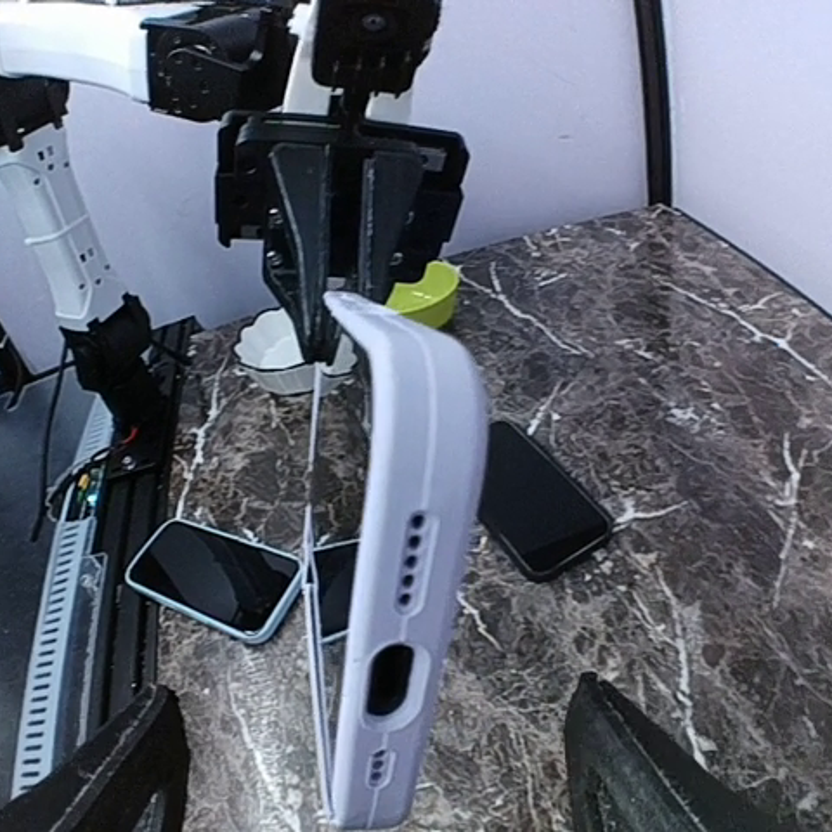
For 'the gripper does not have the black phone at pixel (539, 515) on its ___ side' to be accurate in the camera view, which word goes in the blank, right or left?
left
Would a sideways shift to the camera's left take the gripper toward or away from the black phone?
away from
